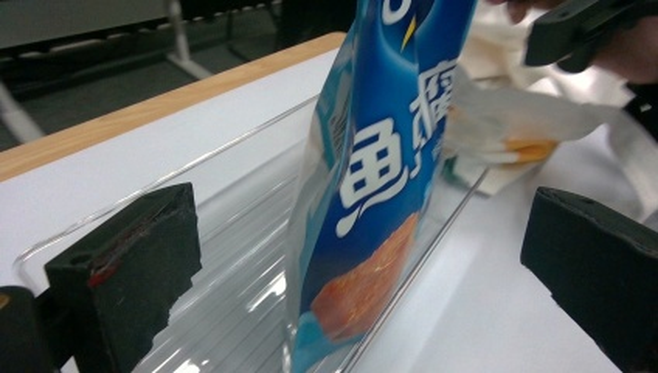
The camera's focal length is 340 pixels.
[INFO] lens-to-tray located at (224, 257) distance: 264 mm
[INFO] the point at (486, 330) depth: 243 mm
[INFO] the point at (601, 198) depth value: 363 mm
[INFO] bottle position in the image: no bottle visible
